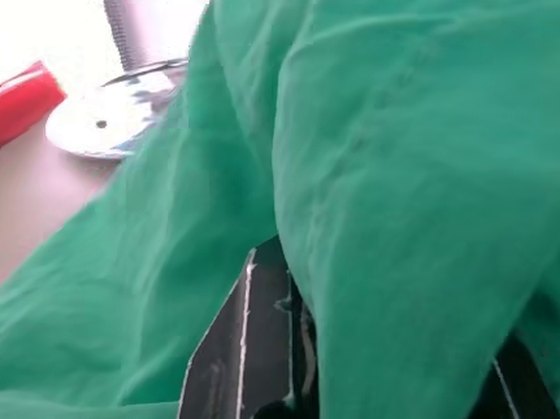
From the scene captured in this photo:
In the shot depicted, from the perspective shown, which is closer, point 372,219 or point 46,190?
point 372,219

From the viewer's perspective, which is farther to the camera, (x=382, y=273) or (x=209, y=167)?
(x=209, y=167)

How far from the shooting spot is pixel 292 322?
0.211 ft

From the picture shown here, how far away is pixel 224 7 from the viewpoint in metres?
0.11

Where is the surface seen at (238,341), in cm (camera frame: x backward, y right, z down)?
(-6.3, -0.5, 1.6)

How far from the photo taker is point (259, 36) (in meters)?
0.10

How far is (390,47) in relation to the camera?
65 millimetres

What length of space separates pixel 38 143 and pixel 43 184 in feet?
0.24

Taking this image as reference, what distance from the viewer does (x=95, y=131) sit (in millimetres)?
431

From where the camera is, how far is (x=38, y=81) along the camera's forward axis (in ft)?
1.57

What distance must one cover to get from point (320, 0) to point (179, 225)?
0.06 m

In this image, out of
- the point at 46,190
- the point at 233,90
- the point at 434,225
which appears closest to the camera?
the point at 434,225

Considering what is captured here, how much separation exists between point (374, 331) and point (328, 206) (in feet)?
0.05

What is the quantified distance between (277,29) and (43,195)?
34.3cm

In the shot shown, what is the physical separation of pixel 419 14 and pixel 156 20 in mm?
607

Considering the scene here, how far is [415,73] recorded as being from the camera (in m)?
0.06

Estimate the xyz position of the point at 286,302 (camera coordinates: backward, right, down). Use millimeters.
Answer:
(-67, 1, 12)

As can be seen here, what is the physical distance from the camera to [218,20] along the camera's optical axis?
113 millimetres

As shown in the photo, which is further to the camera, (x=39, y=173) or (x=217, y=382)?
(x=39, y=173)

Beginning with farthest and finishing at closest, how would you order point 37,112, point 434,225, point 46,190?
point 37,112 > point 46,190 > point 434,225

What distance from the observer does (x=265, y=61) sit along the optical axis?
0.09m

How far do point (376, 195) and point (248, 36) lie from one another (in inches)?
2.24

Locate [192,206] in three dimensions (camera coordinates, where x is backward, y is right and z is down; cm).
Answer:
(-11.1, -1.9, -0.1)
